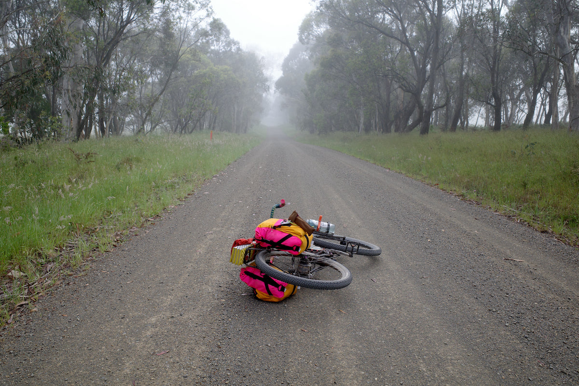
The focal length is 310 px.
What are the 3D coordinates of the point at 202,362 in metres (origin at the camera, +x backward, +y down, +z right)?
(-2.38, 1.30, -0.67)

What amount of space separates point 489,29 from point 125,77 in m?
22.1

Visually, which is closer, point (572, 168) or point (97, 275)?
point (97, 275)

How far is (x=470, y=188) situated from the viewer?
854cm

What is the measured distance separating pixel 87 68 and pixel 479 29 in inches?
822

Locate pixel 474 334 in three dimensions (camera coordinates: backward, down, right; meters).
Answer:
(-2.78, 1.26, 1.65)

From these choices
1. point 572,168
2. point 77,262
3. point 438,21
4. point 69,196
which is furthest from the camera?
point 438,21

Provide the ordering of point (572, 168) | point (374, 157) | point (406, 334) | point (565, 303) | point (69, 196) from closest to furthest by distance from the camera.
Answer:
point (406, 334), point (565, 303), point (69, 196), point (572, 168), point (374, 157)

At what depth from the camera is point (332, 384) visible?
7.27ft

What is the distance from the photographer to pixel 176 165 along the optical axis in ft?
33.1

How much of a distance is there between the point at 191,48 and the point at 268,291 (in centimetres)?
2611

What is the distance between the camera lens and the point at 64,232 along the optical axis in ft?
15.1

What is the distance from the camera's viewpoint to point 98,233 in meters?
4.90

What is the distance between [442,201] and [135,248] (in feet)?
21.5

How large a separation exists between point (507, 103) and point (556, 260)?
4131 centimetres

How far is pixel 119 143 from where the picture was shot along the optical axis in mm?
13164

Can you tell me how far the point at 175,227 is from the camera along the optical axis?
5363mm

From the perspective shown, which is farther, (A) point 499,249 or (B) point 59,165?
(B) point 59,165

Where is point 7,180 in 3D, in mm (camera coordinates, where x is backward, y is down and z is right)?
(-6418, -254, -5822)

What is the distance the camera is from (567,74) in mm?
13914

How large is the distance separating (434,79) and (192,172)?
16.4 metres

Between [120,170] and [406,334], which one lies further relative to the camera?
[120,170]

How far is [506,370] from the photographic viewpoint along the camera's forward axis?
237 centimetres
